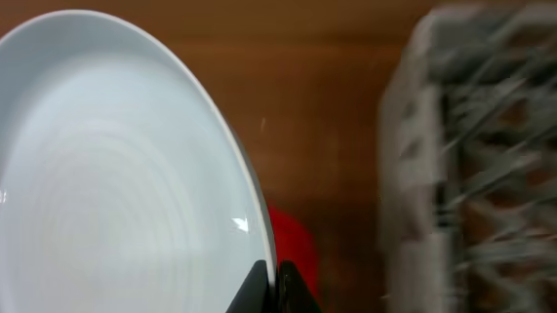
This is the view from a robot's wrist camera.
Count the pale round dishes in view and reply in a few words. Just one
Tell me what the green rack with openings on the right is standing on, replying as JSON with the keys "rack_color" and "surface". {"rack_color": "grey or off-white, not green", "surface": "a brown surface that looks like wood"}
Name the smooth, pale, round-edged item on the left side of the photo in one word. Plate
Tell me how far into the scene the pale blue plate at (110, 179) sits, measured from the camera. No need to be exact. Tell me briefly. Maybe 11 centimeters.
